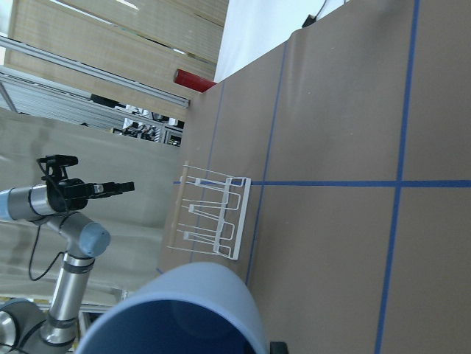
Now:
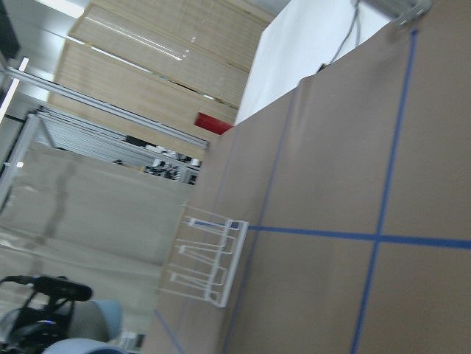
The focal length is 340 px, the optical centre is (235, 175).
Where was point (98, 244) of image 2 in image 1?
hidden
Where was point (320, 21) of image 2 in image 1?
out of view
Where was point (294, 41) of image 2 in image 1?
out of view
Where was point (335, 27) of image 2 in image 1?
out of view
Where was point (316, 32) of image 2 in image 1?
out of view
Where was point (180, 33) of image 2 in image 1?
out of view
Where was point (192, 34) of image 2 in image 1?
out of view
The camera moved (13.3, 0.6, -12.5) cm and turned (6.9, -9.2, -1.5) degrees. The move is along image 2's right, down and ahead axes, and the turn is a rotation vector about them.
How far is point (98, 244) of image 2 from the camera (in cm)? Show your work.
In image 1: hidden, so can't triangulate
Depth ≈ 206.9 cm
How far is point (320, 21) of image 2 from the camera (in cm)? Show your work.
In image 1: out of view, so can't triangulate
Depth ≈ 111.5 cm
